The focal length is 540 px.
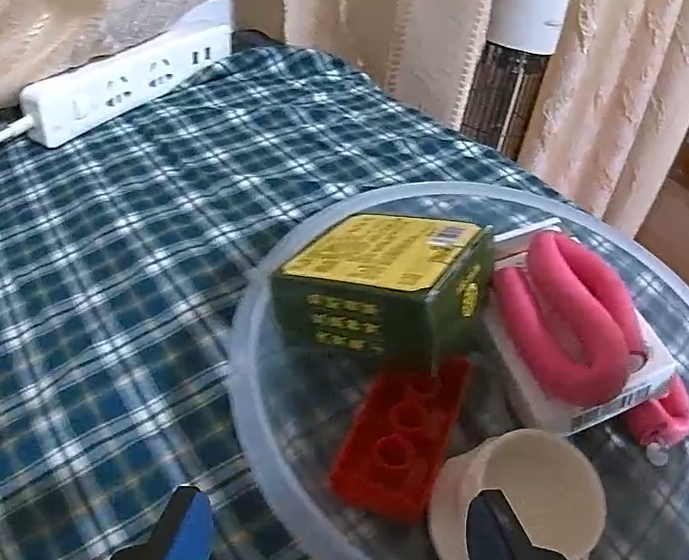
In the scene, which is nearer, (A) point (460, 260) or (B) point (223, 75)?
(A) point (460, 260)

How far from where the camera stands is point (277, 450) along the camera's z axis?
6.08 inches

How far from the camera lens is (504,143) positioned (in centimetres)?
67.3

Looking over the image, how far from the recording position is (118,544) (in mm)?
155

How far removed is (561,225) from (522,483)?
13.6 centimetres

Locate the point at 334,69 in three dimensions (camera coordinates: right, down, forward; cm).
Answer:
(-0.8, -18.9, 45.8)

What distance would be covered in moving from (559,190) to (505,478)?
3.659 ft

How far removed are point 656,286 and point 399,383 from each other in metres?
0.158

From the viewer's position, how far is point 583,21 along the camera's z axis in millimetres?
697

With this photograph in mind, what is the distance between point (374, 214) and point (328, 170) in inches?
4.15

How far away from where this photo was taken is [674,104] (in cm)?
111.2

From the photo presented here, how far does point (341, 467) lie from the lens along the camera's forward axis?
6.50 inches

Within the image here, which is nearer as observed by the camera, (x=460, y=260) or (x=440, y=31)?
(x=460, y=260)

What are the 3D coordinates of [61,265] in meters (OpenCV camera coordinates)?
(-0.144, -0.011, 0.251)

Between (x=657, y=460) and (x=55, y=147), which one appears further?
(x=55, y=147)

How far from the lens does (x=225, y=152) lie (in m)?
0.340

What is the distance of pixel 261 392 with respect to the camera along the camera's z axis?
170 millimetres

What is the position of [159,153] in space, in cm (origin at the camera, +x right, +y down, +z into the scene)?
(-11.9, -8.5, 33.5)

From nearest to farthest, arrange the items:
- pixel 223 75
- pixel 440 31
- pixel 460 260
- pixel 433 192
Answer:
1. pixel 460 260
2. pixel 433 192
3. pixel 223 75
4. pixel 440 31

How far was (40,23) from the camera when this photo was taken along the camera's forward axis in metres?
0.343

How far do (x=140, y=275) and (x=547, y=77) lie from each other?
760 mm

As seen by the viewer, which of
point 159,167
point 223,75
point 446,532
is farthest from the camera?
point 223,75

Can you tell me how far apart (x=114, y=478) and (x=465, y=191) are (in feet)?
0.678
